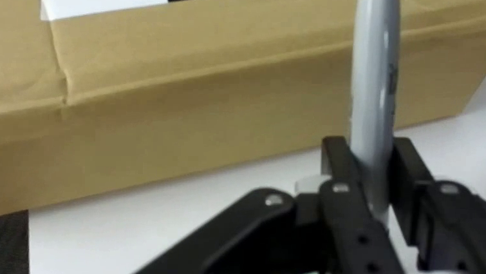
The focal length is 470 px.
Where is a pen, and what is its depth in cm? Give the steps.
Position in the image: (376, 43)
Endpoints: (351, 98), (394, 100)
Span in pixels = sqrt((394 - 351)^2 + (100 - 98)^2) = 43 px
Actual span: about 1.4 cm
Depth = focal length * actual span / span in pixels = 470 * 1.4 / 43 = 15.3 cm
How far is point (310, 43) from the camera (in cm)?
20.8
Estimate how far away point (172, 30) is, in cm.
20.7
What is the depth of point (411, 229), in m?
0.14
